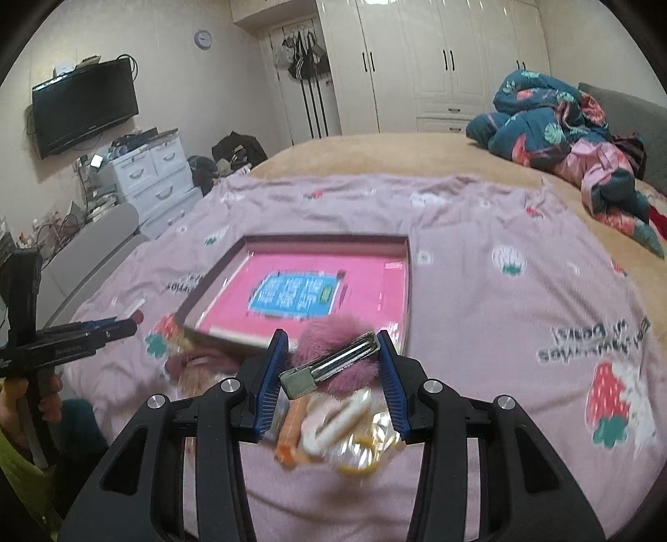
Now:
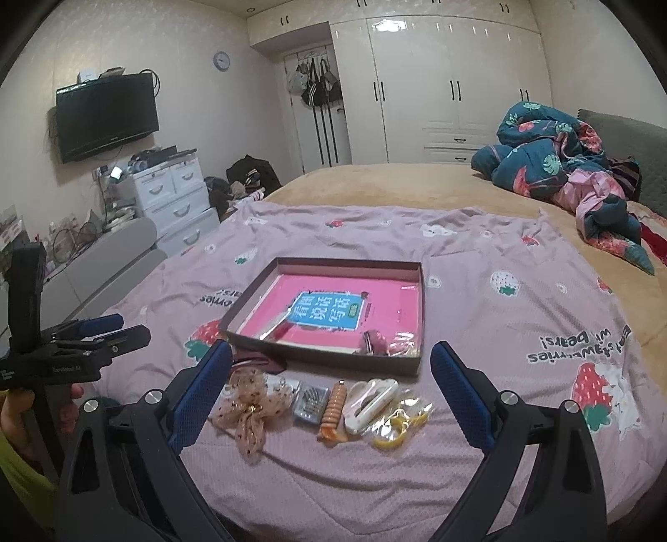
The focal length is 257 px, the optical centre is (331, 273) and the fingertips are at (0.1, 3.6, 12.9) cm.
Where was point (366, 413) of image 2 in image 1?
[330, 431]
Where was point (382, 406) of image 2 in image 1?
[351, 423]
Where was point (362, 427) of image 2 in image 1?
[324, 448]
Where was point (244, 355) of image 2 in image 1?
[199, 352]
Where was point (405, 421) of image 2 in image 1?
[379, 442]
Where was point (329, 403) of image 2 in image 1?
[288, 417]
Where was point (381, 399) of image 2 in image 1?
[350, 414]
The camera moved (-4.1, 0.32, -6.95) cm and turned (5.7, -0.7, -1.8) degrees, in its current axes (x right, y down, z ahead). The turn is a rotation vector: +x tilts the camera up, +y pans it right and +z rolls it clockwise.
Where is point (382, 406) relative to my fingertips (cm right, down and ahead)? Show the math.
Same point in image 1: (351, 423)
Lens distortion: noticeable, but triangulation still works here
Without the rotation = (351, 423) rotated by (-5.7, 0.7, 1.8) degrees = (350, 460)
Parallax in y = 460 - 406 = 54 px
Pixels from centre = 460 - 273 = 187 px
Depth = (focal length * move down - pixels from centre * move ahead) / parallax = (257 * 0.32 - 187 * (-6.95)) / 54 = (82.24 - (-1299.65)) / 54 = 1381.89 / 54 = 25.6 cm
Right of the camera ~ 5.7 cm
Down from the camera ~ 14.9 cm
Offset = (right, down, depth) - fingertips = (5.7, 14.9, 25.6) - (0.1, 3.6, 12.9) = (5.6, 11.3, 12.7) cm
Between the fingers? no
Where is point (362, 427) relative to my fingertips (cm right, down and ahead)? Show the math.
Same point in image 1: (324, 448)
Lens distortion: too large to triangulate
Estimated depth ~ 23.4 cm
Right of the camera ~ 3.3 cm
Down from the camera ~ 16.2 cm
Offset = (right, down, depth) - fingertips = (3.3, 16.2, 23.4) - (0.1, 3.6, 12.9) = (3.2, 12.6, 10.5) cm
Between the fingers? no
